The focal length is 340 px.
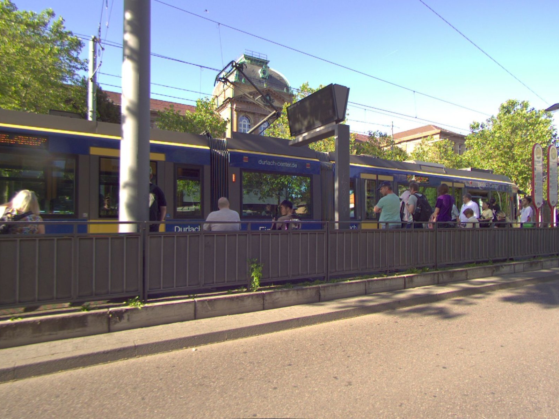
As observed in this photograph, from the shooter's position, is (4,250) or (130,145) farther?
(130,145)

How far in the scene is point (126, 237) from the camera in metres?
4.03

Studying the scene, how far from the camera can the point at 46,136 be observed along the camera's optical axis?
667 centimetres

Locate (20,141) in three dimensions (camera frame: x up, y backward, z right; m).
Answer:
(1.26, -6.51, -4.97)

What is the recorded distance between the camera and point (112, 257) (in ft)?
13.0

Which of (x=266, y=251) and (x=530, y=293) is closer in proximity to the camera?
(x=266, y=251)

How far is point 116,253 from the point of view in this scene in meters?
3.99

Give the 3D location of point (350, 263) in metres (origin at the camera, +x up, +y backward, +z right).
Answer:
(-0.89, -5.93, 1.22)

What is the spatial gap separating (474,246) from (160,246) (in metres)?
7.02

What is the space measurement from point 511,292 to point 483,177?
32.4ft

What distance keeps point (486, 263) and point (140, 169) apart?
7541 mm

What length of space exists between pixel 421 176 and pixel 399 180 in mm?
1312

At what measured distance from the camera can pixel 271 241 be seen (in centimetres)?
513

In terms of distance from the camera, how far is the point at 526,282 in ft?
25.1

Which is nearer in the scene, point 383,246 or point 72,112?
point 383,246

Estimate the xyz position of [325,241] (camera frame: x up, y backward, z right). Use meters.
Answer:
(-0.50, -5.62, 0.75)

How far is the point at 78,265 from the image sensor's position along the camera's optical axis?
378cm

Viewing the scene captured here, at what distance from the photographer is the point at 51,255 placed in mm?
3656

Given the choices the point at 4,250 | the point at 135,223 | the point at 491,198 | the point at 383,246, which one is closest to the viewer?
the point at 4,250

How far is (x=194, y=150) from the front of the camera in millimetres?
8263

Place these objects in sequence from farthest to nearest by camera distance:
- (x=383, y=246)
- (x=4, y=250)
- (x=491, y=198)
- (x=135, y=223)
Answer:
(x=491, y=198) → (x=383, y=246) → (x=135, y=223) → (x=4, y=250)

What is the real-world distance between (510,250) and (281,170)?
6.16m

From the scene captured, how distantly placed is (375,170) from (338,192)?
5.71 metres
